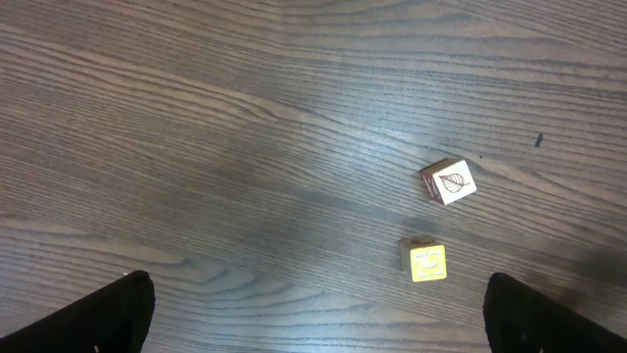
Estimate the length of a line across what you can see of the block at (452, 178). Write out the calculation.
True span ≈ 3.7 cm
Edges: (428, 189), (469, 171)
Span in the image = √((469 - 428)² + (189 - 171)²) = 45 px
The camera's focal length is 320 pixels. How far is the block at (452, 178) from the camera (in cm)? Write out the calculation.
Distance = focal length × true span / span in the image = 320 × 3.7 / 45 = 26.3 cm
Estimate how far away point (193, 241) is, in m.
0.300
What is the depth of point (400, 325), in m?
0.311
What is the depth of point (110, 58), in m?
0.284
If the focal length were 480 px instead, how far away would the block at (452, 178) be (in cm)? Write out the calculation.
Distance = focal length × true span / span in the image = 480 × 3.7 / 45 = 39.5 cm
